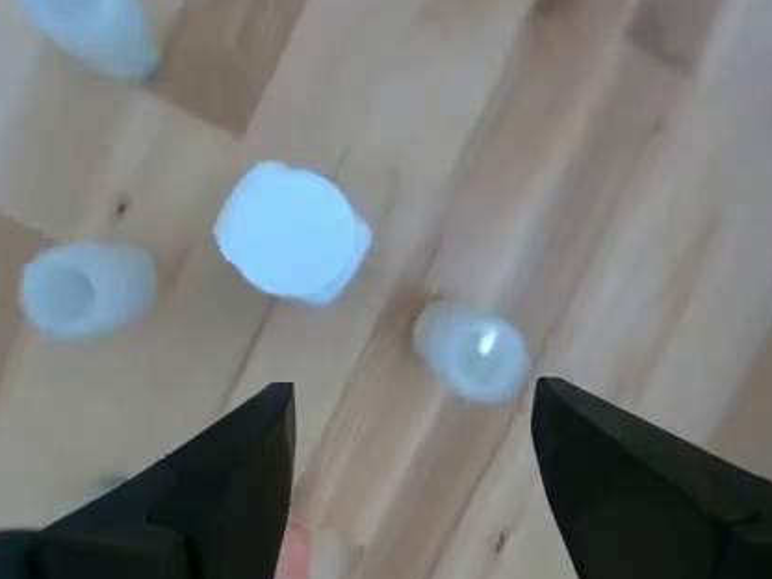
As the wrist camera sees it, which direction, left or right, takes the gripper away from contact with the white-capped bottle at (x=80, y=0)?

right

In which direction, rightward or leftward from the camera, would a sideways sweep of the white-capped bottle at (x=80, y=0) bring it into contact with the white cap at (x=290, y=229)?

rightward

